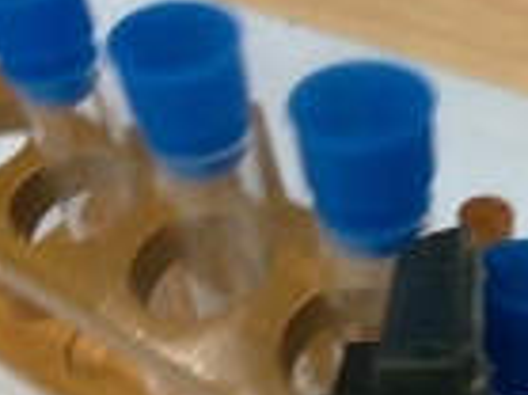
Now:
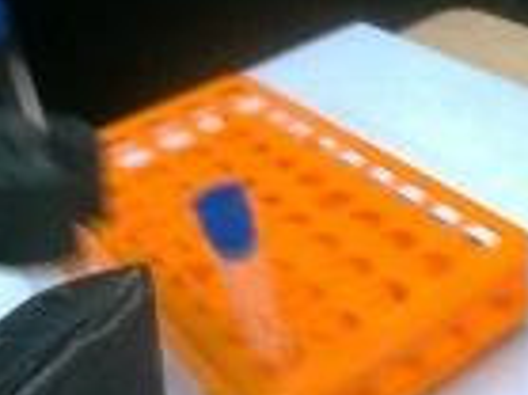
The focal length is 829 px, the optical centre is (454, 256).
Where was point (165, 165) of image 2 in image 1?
out of view
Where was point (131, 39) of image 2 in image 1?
out of view
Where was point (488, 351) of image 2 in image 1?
out of view
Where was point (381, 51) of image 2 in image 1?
out of view
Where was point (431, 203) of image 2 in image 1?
out of view
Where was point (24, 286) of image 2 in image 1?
out of view
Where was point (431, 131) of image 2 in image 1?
out of view
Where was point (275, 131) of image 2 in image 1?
out of view
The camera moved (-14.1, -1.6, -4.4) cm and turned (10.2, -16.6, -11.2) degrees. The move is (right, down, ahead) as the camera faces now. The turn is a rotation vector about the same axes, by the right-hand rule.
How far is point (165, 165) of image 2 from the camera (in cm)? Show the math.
In image 1: out of view, so can't triangulate
Estimated depth ≈ 39.7 cm
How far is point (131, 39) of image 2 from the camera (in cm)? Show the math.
In image 1: out of view, so can't triangulate
Estimated depth ≈ 111.0 cm
